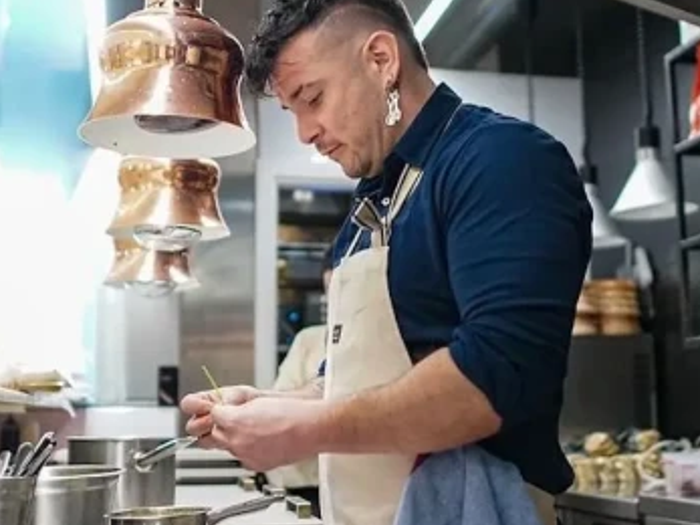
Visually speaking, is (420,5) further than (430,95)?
Yes

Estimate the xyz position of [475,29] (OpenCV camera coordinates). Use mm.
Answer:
(552, -1028, 4343)

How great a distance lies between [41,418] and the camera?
12.1ft

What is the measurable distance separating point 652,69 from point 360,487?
3556 mm

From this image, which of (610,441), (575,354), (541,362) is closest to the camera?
(541,362)

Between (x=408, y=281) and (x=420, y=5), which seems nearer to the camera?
(x=408, y=281)

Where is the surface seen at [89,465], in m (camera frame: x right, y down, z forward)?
(-0.56, 0.43, 2.12)

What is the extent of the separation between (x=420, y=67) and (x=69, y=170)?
12.9 feet

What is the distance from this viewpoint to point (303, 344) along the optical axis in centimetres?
411

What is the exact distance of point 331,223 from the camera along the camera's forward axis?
6.20 meters

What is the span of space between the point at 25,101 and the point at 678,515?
3368mm

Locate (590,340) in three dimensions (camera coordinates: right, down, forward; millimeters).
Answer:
(1033, 334, 4234)

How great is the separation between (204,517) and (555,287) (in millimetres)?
726

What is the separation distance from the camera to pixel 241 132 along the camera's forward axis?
168 cm

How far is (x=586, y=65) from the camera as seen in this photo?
5078mm

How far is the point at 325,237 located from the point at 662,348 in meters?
2.48

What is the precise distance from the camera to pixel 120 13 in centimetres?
254

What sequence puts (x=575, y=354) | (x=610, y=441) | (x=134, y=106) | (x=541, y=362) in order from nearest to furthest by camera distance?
(x=541, y=362) < (x=134, y=106) < (x=610, y=441) < (x=575, y=354)

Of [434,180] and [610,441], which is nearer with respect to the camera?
[434,180]

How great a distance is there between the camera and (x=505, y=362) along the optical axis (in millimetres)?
1165

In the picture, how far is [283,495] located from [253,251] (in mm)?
2449

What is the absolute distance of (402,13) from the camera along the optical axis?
1578 mm

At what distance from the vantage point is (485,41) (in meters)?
4.56
